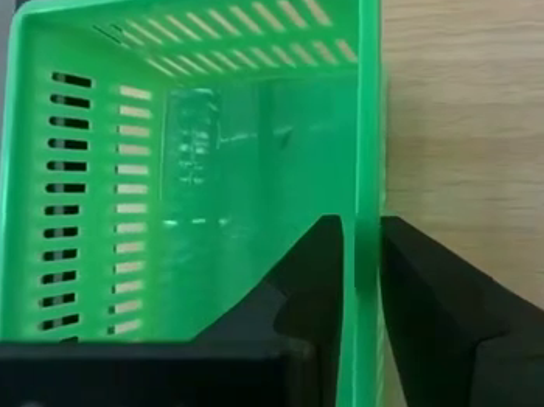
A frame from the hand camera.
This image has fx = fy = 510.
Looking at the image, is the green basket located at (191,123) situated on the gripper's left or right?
left
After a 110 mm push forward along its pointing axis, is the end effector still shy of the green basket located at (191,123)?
nope
